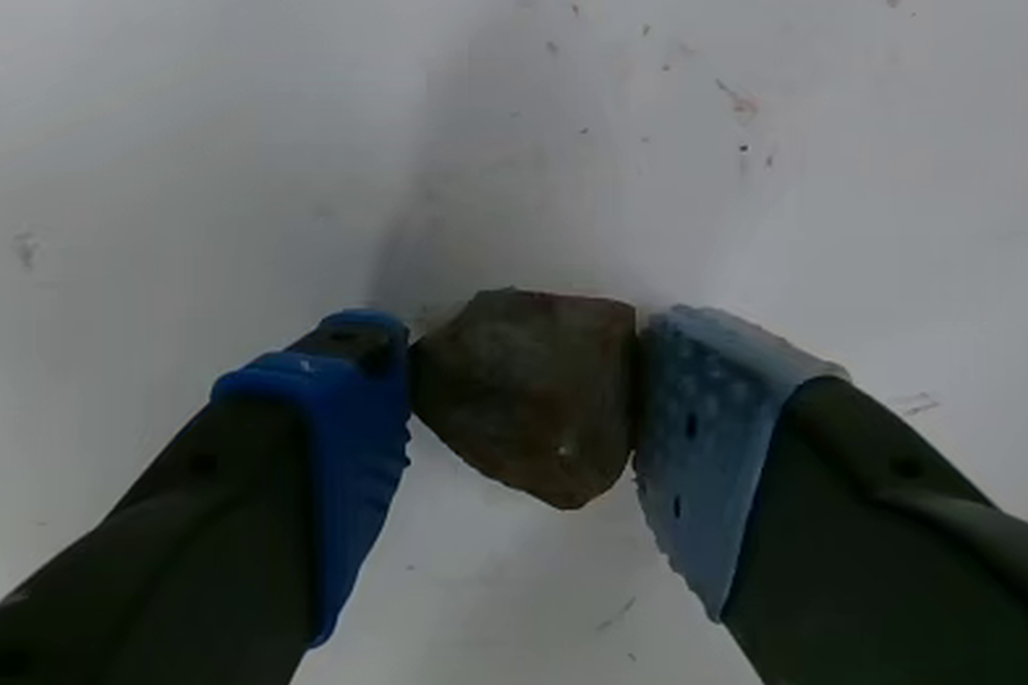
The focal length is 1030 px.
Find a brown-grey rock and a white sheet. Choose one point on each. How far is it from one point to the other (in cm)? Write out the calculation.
Brown-grey rock: pixel (521, 383), depth ≈ 12.4 cm
White sheet: pixel (64, 171), depth ≈ 10.7 cm
Gap in the image plane ≈ 5.4 cm
Depth gap = 12.4 − 10.7 = 1.7 cm
Straight-line distance = √(gap in the image plane² + depth gap²) = √(5.4² + 1.7²) = 5.7 cm
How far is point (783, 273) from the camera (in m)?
0.116
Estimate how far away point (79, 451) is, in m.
0.125
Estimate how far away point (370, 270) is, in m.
0.114
